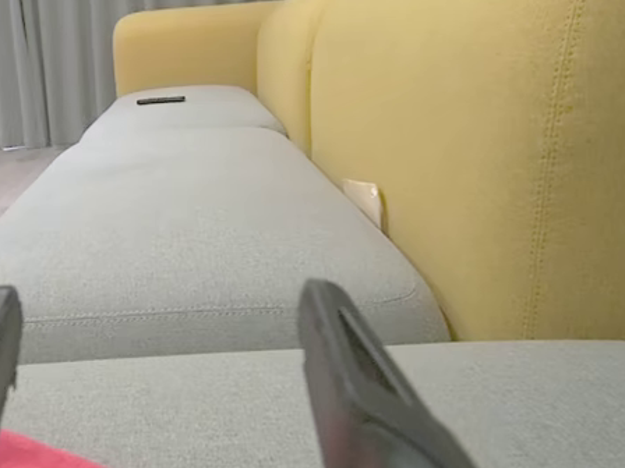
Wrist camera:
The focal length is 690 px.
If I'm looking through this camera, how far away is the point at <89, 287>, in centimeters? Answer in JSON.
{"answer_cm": 68.3}
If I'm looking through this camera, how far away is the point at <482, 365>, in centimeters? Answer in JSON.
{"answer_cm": 49.8}
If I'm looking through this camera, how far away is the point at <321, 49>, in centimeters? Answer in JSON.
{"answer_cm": 153.0}
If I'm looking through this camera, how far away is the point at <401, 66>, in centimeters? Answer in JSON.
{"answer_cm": 95.6}
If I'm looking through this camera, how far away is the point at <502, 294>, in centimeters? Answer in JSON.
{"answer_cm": 69.0}
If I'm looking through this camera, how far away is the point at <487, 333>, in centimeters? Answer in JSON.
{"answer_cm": 71.1}
